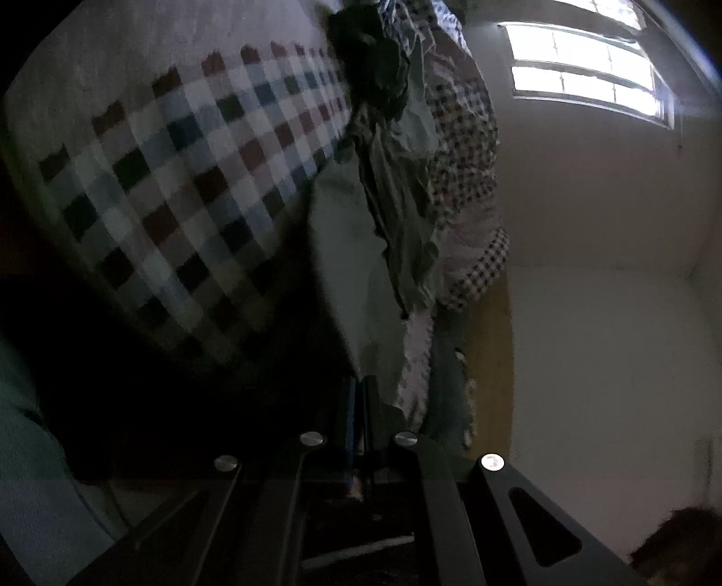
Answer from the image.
less depth (the checked cover at (181, 180) vs the grey-green garment at (357, 252)): The checked cover.
distance the spot at pixel (274, 229) to the checked cover at (181, 180): 10 centimetres.
distant one of the spot at pixel (585, 282), the spot at pixel (400, 149): The spot at pixel (585, 282).
